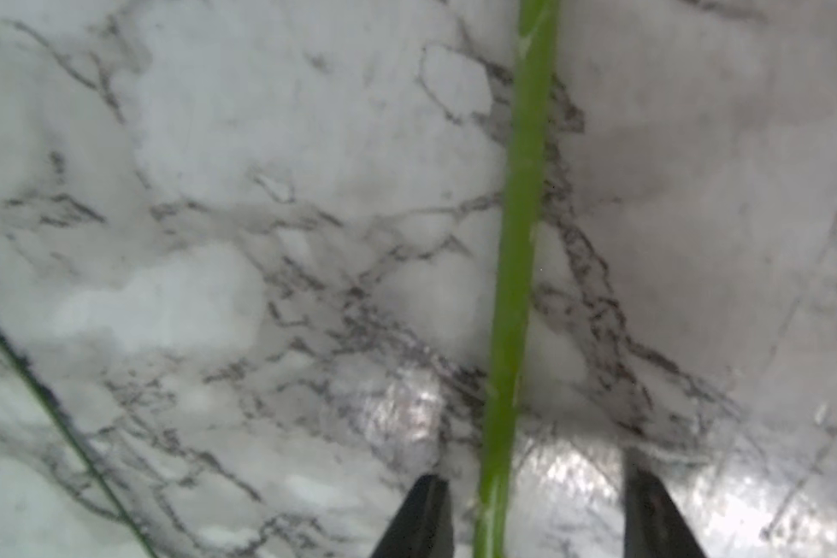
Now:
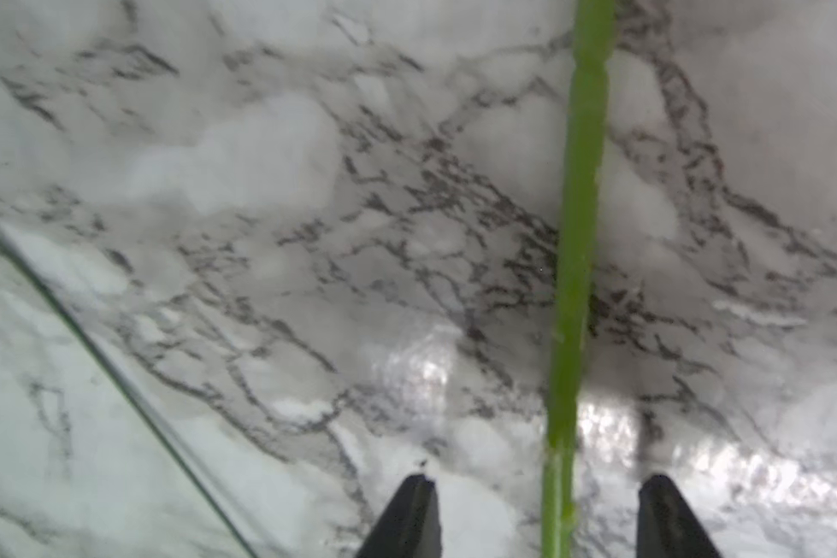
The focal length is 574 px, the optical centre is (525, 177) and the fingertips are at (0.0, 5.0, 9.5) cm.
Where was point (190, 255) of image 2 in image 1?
[117, 390]
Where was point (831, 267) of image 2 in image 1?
[728, 411]
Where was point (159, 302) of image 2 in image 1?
[86, 434]
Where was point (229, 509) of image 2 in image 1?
out of view
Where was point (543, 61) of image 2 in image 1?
[455, 221]
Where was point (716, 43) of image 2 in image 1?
[614, 210]
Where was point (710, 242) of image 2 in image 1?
[616, 386]
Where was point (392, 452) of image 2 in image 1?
out of view
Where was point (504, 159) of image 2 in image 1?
[421, 307]
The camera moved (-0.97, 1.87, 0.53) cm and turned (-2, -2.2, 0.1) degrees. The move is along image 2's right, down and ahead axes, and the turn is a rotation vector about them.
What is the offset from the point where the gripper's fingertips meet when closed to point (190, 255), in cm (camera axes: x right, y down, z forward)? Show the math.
In image 1: (117, 390)
Lens distortion: small, but non-square pixels can throw off triangulation
Estimated depth ≈ 9.9 cm
Right of the camera = (x - centre x) · depth / focal length = (190 - 525) · 9.9 / 574 = -5.8 cm
Down from the camera = (y - centre y) · depth / focal length = (255 - 177) · 9.9 / 574 = 1.3 cm
From the fingertips = (right, down, depth) - fingertips = (-5.8, 1.3, 9.9) - (0.0, 5.0, 9.5) = (-5.8, -3.7, 0.4) cm
Would the fingertips close on that exact spot? no
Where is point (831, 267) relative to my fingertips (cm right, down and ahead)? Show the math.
In image 1: (728, 411)
Lens distortion: small, but non-square pixels can throw off triangulation
Estimated depth ≈ 8.4 cm
Right of the camera = (x - centre x) · depth / focal length = (831 - 525) · 8.4 / 574 = 4.5 cm
Down from the camera = (y - centre y) · depth / focal length = (267 - 177) · 8.4 / 574 = 1.3 cm
From the fingertips = (right, down, depth) - fingertips = (4.5, 1.3, 8.4) - (0.0, 5.0, 9.5) = (4.5, -3.7, -1.1) cm
Would the fingertips close on that exact spot? no
